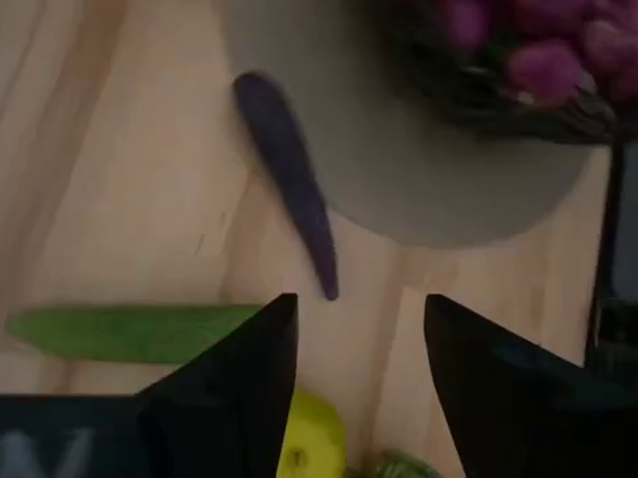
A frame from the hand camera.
Which of the green cucumber seen at (134,331) and the surface at (548,237) is at the front, depth-wise? green cucumber seen at (134,331)
Give the depth of the surface at (60,325) relative to the camera. Answer in millimeters. Digits only. 244
What distance separates the green cucumber seen at (134,331) from the surface at (145,181) (millimeters)? Digits only. 103
